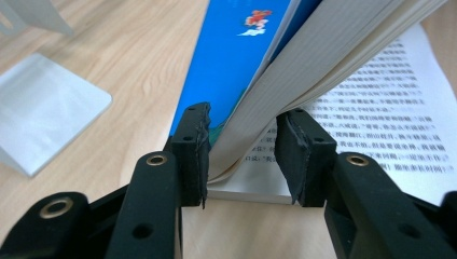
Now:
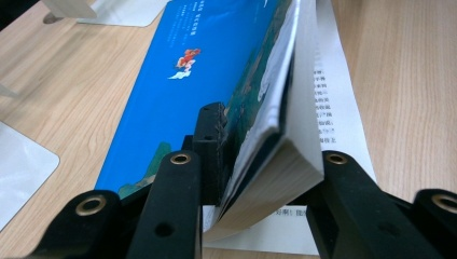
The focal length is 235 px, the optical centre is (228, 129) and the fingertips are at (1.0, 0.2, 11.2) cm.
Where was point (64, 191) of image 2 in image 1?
[118, 127]
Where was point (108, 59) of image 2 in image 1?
[159, 12]
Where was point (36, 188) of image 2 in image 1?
[88, 121]
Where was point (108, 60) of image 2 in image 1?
[159, 13]
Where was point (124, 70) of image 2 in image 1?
[177, 23]
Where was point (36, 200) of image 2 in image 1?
[89, 133]
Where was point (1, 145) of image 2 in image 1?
[49, 80]
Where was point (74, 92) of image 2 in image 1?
[125, 39]
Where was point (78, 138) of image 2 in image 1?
[131, 80]
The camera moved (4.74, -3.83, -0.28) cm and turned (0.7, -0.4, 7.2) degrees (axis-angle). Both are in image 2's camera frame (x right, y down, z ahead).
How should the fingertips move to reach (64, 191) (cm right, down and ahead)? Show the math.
Same point in image 1: (118, 127)
Lens distortion: small
Without the rotation = (118, 127) rotated by (-0.7, 0.4, -7.2) degrees = (121, 144)
Shift in x = 121 - 64 = 57 px
Pixels from centre = 121 - 228 = -107 px
Depth = (focal length · move right - pixels from centre · move ahead) / shift = (235 · 4.74 - (-107) · (-0.28)) / 57 = (1113.9 - 29.96) / 57 = 1083.94 / 57 = 19.0 cm
Right of the camera ≈ -13.5 cm
Down from the camera ≈ 5.0 cm
From the fingertips = (right, down, depth) - fingertips = (-13.5, 5.0, 19.0) - (1.0, 0.2, 11.2) = (-14.5, 4.8, 7.8) cm
If I closed now, would that point be between the fingertips? no
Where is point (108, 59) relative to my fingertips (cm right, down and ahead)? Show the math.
Same point in image 1: (159, 12)
Lens distortion: small
Without the rotation = (159, 12) rotated by (-0.7, 0.4, -7.2) degrees = (147, 25)
Shift in x = 147 - 108 = 39 px
Pixels from centre = 147 - 228 = -81 px
Depth = (focal length · move right - pixels from centre · move ahead) / shift = (235 · 4.74 - (-81) · (-0.28)) / 39 = (1113.9 - 22.68) / 39 = 1091.22 / 39 = 28.0 cm
Right of the camera ≈ -14.5 cm
Down from the camera ≈ -8.4 cm
From the fingertips = (right, down, depth) - fingertips = (-14.5, -8.4, 28.0) - (1.0, 0.2, 11.2) = (-15.5, -8.6, 16.8) cm
If I closed now, would that point be between the fingertips? no
